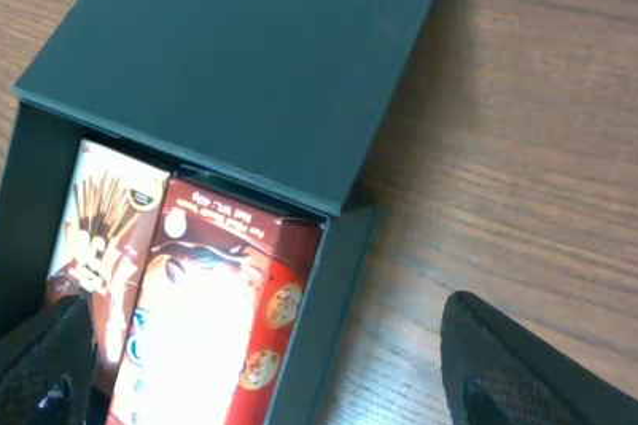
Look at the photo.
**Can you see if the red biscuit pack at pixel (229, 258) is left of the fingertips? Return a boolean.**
True

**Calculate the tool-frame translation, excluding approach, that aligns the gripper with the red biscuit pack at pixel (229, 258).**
Move the gripper 1.4 centimeters to the left and 6.9 centimeters down.

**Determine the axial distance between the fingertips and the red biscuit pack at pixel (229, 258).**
About 11.4 centimeters along the axis.

